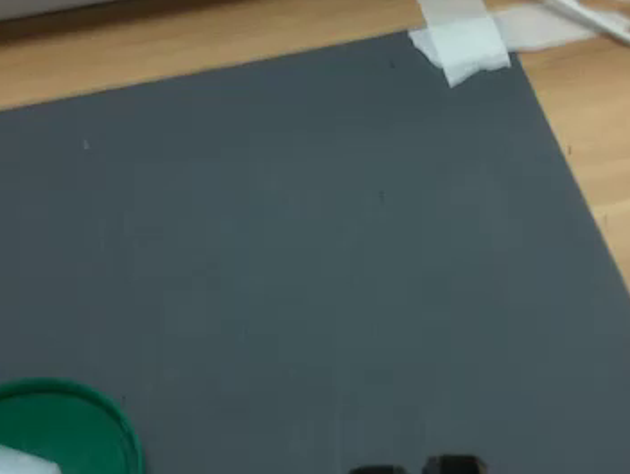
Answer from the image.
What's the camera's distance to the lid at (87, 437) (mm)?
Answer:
363
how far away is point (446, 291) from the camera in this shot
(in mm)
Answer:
389
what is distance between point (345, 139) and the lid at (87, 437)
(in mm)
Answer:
163
